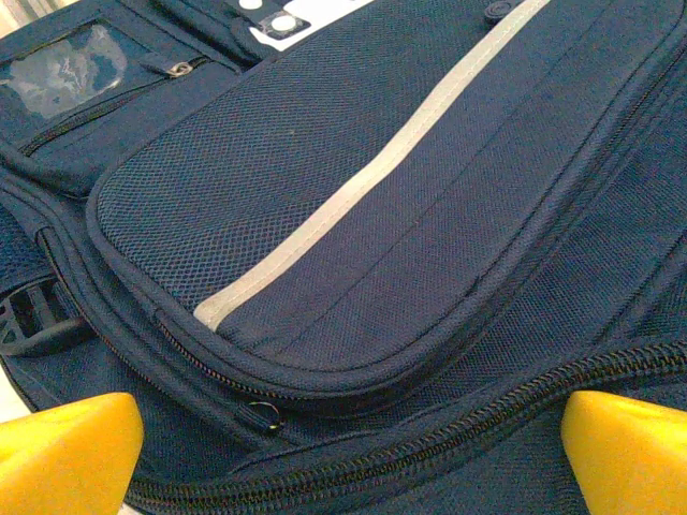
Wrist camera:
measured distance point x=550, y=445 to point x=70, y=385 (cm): 16.1
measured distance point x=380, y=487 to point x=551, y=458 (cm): 4.1
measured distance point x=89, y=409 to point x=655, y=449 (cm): 10.1
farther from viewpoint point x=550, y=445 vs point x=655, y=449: point x=550, y=445
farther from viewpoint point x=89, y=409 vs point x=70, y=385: point x=70, y=385
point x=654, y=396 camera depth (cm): 9.2
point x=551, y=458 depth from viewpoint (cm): 9.8
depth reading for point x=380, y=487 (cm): 9.2
